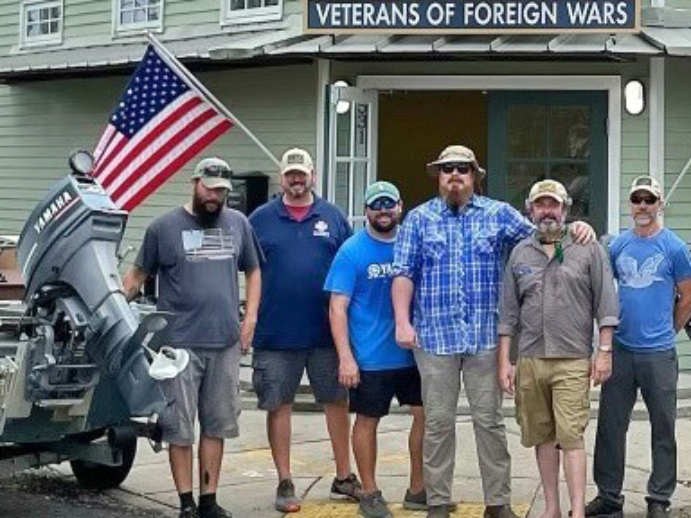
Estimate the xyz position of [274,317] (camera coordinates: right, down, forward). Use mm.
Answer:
(-391, 321, 8717)

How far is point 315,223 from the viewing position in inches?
347

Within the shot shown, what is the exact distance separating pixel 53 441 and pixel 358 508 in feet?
5.79

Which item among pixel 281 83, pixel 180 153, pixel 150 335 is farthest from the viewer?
pixel 281 83

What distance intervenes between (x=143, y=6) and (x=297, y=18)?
2.63 metres

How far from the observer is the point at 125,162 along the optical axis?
11.8m

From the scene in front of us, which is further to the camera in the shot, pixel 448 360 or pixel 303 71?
pixel 303 71

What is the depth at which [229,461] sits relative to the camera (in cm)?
1022

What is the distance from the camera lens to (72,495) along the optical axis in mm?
9238

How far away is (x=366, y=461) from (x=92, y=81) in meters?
9.25

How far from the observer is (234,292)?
8.37m

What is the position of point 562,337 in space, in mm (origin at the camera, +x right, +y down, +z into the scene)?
(1088, 393, 8048)

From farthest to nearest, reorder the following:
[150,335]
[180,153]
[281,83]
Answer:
[281,83], [180,153], [150,335]

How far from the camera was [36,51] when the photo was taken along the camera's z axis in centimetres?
1780

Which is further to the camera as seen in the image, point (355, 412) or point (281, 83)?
point (281, 83)

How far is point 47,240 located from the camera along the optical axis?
26.2 ft

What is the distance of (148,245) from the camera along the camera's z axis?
8303mm

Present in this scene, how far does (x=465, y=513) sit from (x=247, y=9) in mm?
7305

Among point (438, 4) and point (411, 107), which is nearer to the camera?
point (438, 4)

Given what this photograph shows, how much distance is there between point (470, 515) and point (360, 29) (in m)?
5.19

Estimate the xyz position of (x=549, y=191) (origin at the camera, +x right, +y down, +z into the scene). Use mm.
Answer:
(1025, -340, 8036)

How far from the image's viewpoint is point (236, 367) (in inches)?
331

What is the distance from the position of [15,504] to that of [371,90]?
19.3 feet
